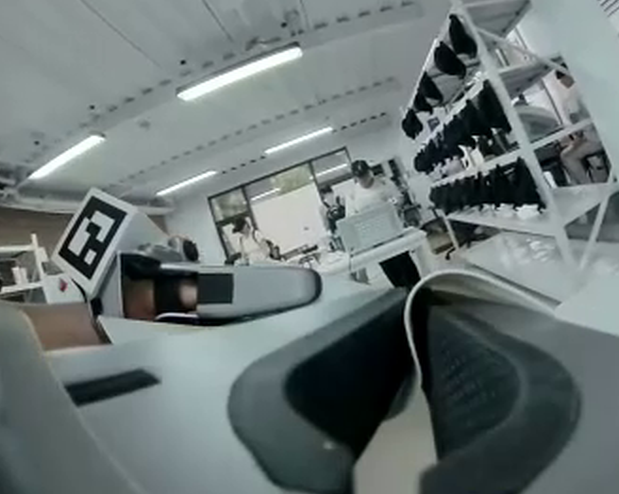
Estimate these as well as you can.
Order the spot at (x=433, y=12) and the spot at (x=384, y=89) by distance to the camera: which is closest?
Should be the spot at (x=433, y=12).
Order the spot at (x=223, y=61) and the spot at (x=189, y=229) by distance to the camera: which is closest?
Should be the spot at (x=223, y=61).
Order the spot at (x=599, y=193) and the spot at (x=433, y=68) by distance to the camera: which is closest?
Should be the spot at (x=599, y=193).
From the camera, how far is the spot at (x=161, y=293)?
0.21 m.
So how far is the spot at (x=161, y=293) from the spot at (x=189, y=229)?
Best guess: 5.68 m.
